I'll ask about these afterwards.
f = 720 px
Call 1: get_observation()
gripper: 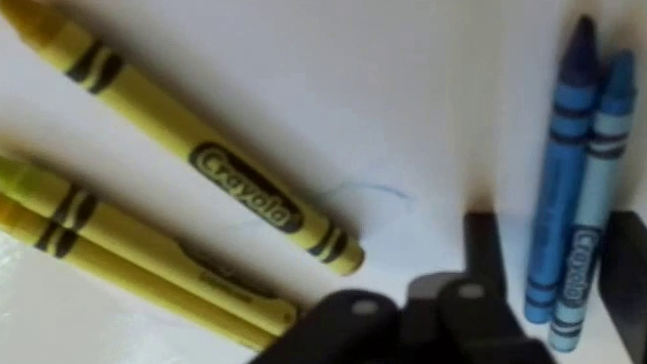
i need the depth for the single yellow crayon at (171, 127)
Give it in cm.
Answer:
14.1 cm
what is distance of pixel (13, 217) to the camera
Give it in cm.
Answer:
15.6 cm
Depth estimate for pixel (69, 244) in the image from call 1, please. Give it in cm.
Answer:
16.1 cm
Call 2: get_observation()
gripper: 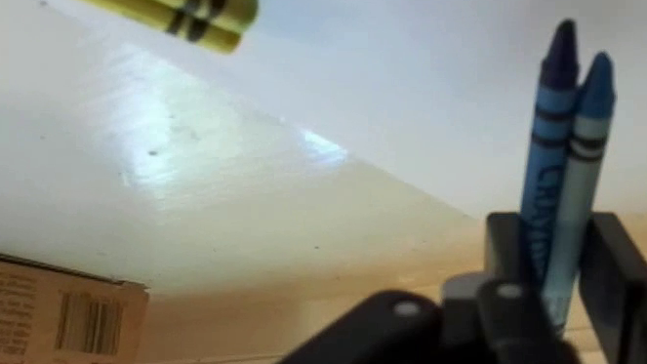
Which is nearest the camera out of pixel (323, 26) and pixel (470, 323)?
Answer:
Pixel (470, 323)
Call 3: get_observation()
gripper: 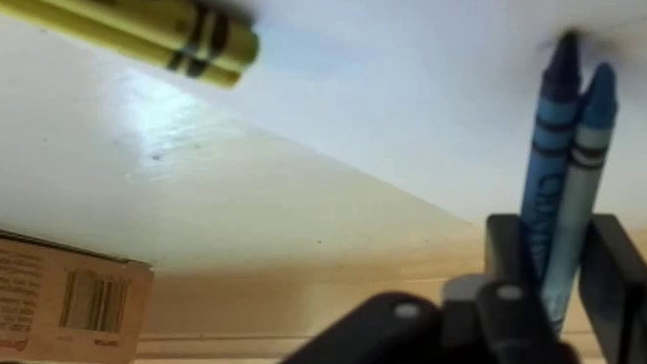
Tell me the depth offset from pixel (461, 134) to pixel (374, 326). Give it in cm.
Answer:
-6.3 cm
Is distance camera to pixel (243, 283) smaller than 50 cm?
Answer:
Yes
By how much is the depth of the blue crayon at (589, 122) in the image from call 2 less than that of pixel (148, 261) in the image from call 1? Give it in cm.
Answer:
3.6 cm
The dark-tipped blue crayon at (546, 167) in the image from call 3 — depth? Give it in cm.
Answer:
13.6 cm
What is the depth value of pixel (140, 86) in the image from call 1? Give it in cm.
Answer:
13.7 cm
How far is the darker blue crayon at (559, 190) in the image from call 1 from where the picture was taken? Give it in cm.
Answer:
14.9 cm
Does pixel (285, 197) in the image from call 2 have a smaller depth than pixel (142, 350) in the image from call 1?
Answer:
No
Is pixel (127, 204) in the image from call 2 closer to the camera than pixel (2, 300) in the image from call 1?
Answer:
No
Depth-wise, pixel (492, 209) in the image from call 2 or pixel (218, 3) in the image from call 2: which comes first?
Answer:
Pixel (218, 3) in the image from call 2
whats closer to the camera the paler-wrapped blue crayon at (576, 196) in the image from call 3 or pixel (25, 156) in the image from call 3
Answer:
The paler-wrapped blue crayon at (576, 196) in the image from call 3
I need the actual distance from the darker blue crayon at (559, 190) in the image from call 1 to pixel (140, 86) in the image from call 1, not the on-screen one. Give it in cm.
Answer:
8.7 cm
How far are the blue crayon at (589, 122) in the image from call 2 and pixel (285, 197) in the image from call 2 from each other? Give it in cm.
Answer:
13.6 cm
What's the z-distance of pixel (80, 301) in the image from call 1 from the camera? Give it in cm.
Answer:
18.6 cm
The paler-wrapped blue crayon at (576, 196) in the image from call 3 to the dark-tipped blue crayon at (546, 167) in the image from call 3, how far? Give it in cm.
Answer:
1.0 cm
